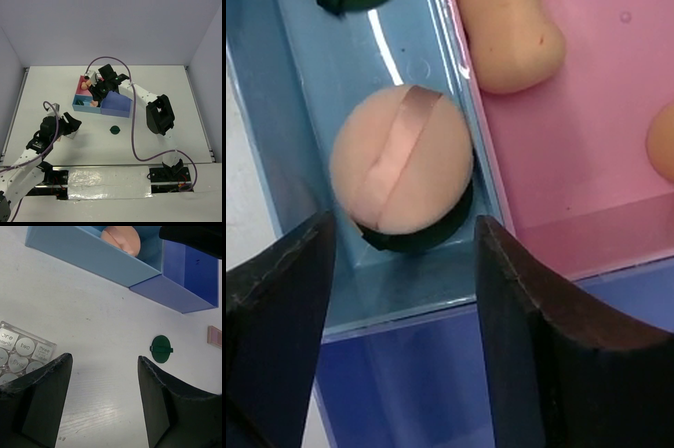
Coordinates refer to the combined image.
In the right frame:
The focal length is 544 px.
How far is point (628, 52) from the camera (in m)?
0.232
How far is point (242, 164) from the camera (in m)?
0.252
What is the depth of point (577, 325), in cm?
7.3
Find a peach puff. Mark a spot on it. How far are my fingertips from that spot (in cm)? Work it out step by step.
Where the fingertips would meet: pixel (401, 227), depth ~ 14.9 cm
Peach puff: pixel (399, 160), depth ~ 20.5 cm
Forward = object depth - fingertip depth = 20.5 - 14.9 = 5.6 cm
Right of the fingertips ~ -0.3 cm
Down from the fingertips ~ -1.8 cm
Total distance = sqrt(forward**2 + right**2 + down**2) = sqrt(5.6**2 + (-0.3)**2 + (-1.8)**2) = 5.9 cm
